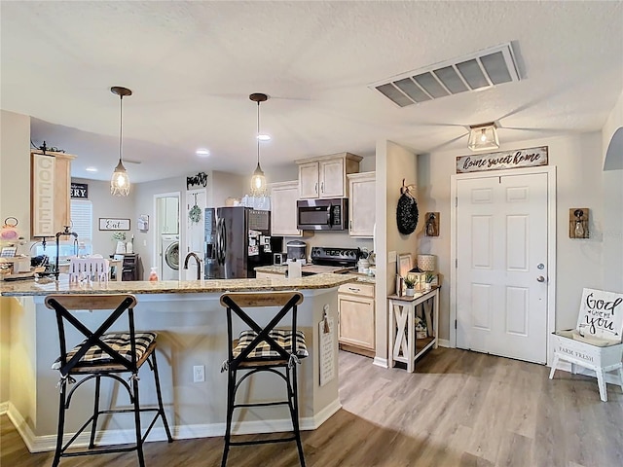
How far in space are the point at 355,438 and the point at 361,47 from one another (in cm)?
246

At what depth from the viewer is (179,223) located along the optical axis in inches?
242

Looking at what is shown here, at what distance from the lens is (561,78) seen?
215 centimetres

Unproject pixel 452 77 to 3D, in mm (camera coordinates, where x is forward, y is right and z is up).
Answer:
(2137, 878, 975)

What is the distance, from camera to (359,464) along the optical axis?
2.11m

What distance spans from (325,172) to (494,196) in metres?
2.02

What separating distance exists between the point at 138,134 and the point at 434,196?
11.3ft

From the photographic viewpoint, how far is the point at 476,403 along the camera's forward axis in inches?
113

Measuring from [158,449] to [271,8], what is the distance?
2616mm

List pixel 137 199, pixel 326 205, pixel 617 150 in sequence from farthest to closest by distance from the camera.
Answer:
1. pixel 137 199
2. pixel 326 205
3. pixel 617 150

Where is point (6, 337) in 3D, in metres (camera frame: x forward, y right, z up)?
(2.58, -2.30, -0.78)

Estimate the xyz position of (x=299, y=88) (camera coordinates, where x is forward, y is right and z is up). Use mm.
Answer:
(2295, -82, 975)

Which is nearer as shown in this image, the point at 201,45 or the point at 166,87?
the point at 201,45

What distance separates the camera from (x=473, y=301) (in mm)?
4062

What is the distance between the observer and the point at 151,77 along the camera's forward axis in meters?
2.12

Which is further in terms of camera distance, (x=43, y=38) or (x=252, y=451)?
(x=252, y=451)

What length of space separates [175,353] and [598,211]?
4019 mm

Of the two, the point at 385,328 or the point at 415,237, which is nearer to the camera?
the point at 385,328

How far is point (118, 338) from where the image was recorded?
2102 millimetres

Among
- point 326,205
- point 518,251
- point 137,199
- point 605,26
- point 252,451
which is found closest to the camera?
point 605,26

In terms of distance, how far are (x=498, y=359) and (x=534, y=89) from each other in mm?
2868

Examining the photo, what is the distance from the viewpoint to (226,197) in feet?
19.0

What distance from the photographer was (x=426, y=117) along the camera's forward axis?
292 centimetres
